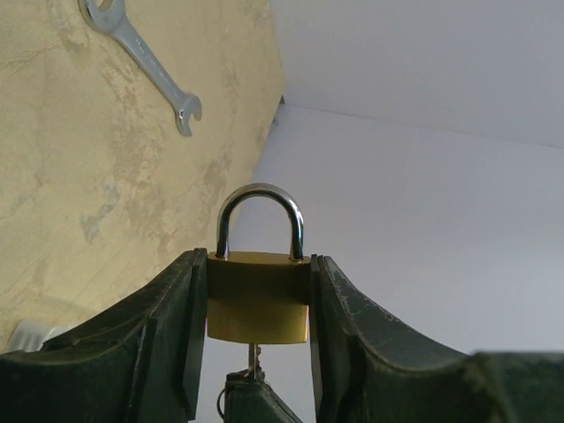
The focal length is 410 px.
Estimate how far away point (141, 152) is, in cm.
41.9
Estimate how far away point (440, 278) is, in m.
0.696
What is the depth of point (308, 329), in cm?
14.9
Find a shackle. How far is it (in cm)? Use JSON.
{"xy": [265, 190], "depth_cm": 13.9}
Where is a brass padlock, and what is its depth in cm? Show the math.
Location: (256, 279)
Opposite edges: (258, 183), (258, 343)
Size in pixels = 343 - 183 = 160 px
True size: about 5.7 cm
Depth = focal length * true size / size in pixels = 410 * 5.7 / 160 = 14.6 cm
